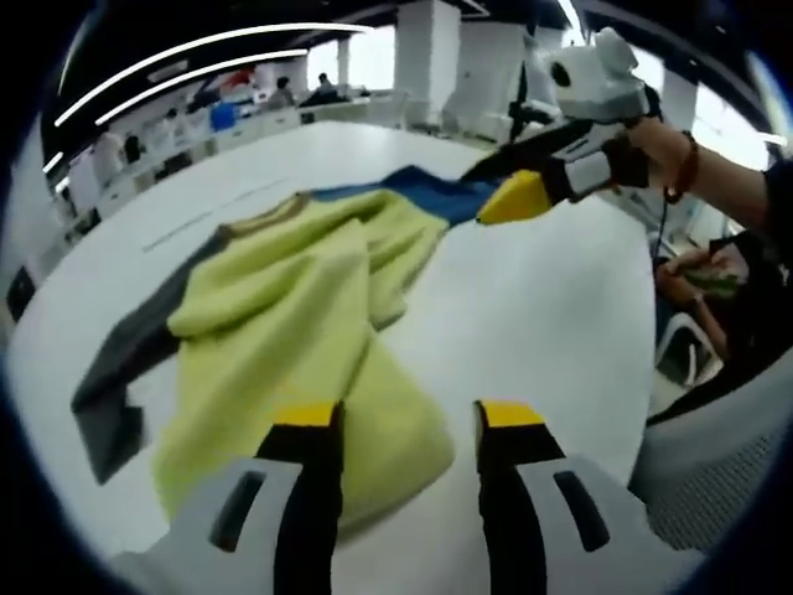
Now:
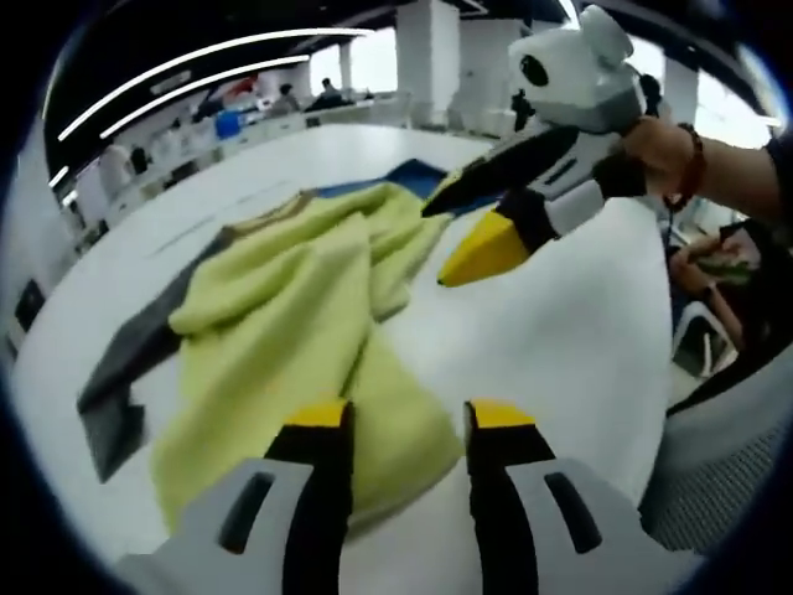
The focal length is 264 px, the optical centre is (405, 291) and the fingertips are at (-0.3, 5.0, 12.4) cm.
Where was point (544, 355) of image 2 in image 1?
[536, 360]
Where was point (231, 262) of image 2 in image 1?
[228, 264]
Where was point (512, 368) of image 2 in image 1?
[506, 369]
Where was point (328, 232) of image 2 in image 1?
[327, 238]
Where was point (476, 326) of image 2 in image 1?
[475, 331]
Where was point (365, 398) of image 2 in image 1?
[363, 401]
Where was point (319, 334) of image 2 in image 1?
[319, 342]
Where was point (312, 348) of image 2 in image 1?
[313, 357]
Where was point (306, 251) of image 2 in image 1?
[307, 258]
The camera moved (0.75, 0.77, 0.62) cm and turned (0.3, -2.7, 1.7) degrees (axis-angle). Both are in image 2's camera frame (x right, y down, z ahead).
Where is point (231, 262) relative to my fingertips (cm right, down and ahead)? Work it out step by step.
Same point in image 1: (228, 264)
Lens distortion: large, but it mostly cancels out here
Corrected for the turn = (228, 264) rotated by (-0.3, 2.7, -1.7) degrees = (245, 271)
Disparity in x = 245 - 231 = 14 px
Pixels from centre = 245 - 405 = -160 px
Depth = (focal length * move right - pixels from centre * move ahead) / disparity = (264 * 0.75 - (-160) * 0.62) / 14 = (198 - (-99.2)) / 14 = 297.2 / 14 = 21.2 cm
Right of the camera ~ -16.8 cm
Down from the camera ~ -2.8 cm
Offset = (right, down, depth) - fingertips = (-16.8, -2.8, 21.2) - (-0.3, 5.0, 12.4) = (-16.5, -7.8, 8.8) cm
Between the fingers? no
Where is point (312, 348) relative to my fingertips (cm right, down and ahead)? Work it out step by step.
Same point in image 1: (313, 357)
Lens distortion: small
Corrected for the turn = (313, 357) rotated by (-0.3, 2.7, -1.7) degrees = (329, 360)
Disparity in x = 329 - 312 = 17 px
Pixels from centre = 329 - 405 = -76 px
Depth = (focal length * move right - pixels from centre * move ahead) / disparity = (264 * 0.75 - (-76) * 0.62) / 17 = (198 - (-47.12)) / 17 = 245.12 / 17 = 14.4 cm
Right of the camera ~ -5.4 cm
Down from the camera ~ 3.3 cm
Offset = (right, down, depth) - fingertips = (-5.4, 3.3, 14.4) - (-0.3, 5.0, 12.4) = (-5.1, -1.7, 2.0) cm
Between the fingers? no
